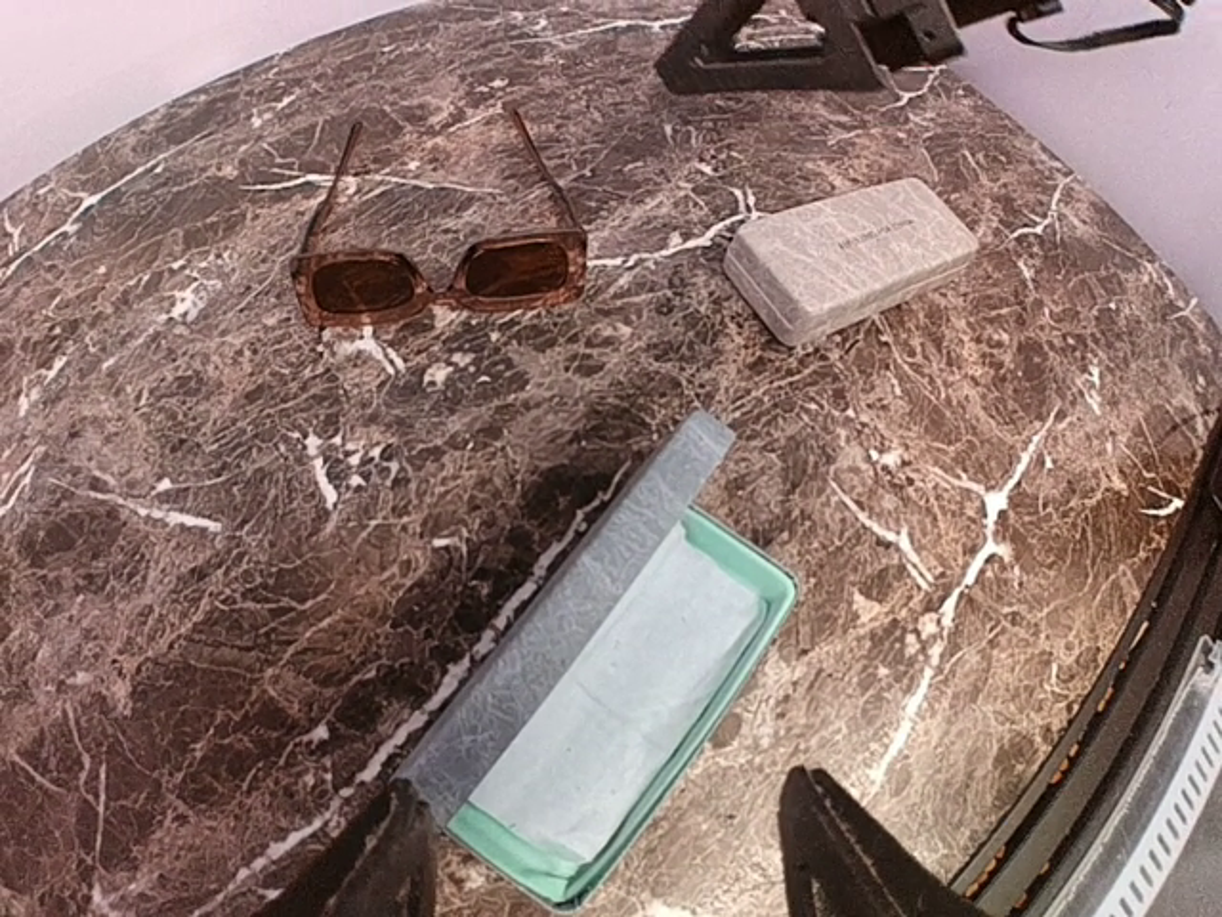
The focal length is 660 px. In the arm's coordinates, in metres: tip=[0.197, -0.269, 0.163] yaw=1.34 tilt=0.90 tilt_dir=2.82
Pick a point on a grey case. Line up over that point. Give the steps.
Grey case: at (821, 266)
Going straight down, the gripper lands at: (562, 788)
Offset right in the image ~ 0.128 m
Offset up in the image ~ 0.235 m
Image right, in the arm's axes = (cos(yaw), sin(yaw)) = (cos(1.34), sin(1.34)) = (0.229, 0.973)
Image up, in the arm's axes = (-sin(yaw), cos(yaw)) = (-0.973, 0.229)
Move = offset right * image right + offset up * image up = 0.128 * (0.229, 0.973) + 0.235 * (-0.973, 0.229) = (-0.199, 0.178) m
New position = tip + move = (0.197, -0.269) + (-0.199, 0.178) = (-0.002, -0.091) m
Length of the move = sqrt((-0.199)**2 + 0.178**2) = 0.267 m
Lined up to begin with (within 0.02 m)? 0.267 >= 0.02, so no
